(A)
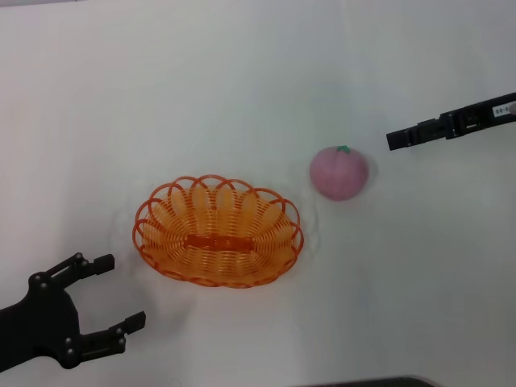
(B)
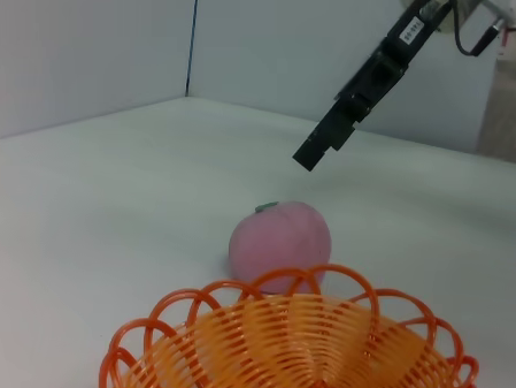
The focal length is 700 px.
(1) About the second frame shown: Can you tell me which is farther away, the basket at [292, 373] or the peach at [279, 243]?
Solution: The peach
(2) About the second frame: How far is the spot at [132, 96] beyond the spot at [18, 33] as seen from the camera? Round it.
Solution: 18 cm
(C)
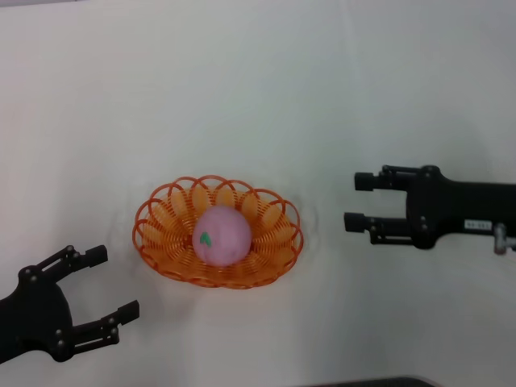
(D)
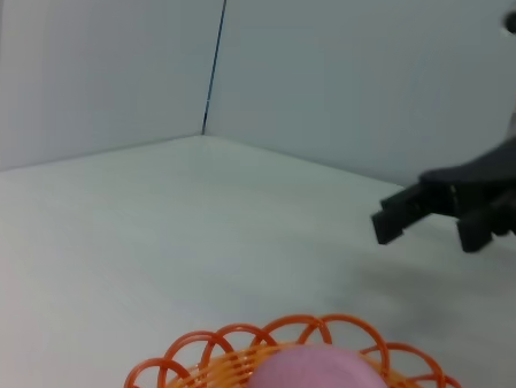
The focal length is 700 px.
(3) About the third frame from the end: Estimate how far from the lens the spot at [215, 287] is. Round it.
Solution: 32 cm
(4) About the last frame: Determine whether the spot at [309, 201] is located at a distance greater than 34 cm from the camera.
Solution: Yep
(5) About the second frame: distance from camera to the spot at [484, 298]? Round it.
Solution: 44 cm
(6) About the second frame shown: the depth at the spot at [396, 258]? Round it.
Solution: 48 cm
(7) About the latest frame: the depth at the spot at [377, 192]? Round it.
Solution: 79 cm
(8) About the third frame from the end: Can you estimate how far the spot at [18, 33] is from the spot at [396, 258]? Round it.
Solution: 37 cm
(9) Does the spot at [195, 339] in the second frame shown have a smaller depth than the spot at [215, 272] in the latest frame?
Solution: Yep
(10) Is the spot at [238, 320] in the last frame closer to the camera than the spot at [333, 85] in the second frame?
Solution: Yep
